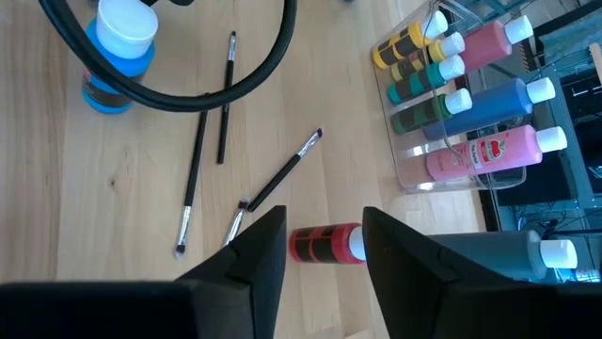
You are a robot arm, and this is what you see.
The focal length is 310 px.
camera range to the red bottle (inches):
10.1
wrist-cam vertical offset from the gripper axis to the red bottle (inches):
down by 3.8
